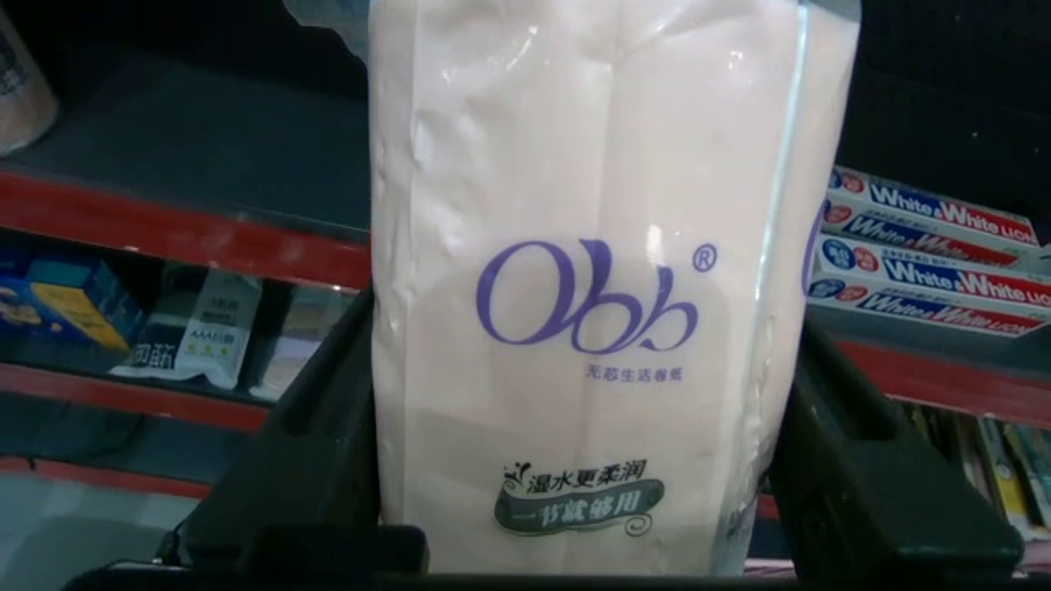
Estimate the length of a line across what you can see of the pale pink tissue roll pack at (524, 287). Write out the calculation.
Physical size ~ 6.6 cm
Edges: (375, 287), (802, 287)
Apparent size = 802 - 375 = 427 px
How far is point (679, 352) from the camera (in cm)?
7.9
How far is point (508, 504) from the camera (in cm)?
8.5
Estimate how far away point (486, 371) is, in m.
0.079
